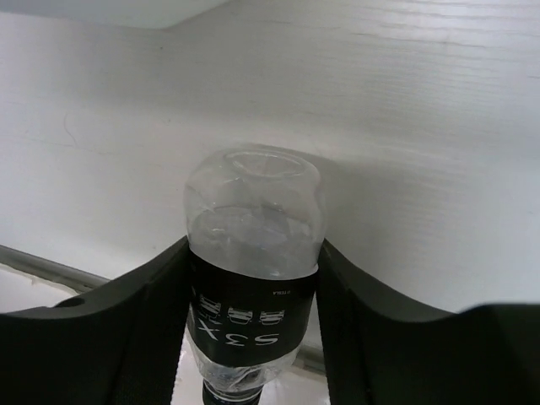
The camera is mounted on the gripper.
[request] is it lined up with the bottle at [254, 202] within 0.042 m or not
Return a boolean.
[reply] true
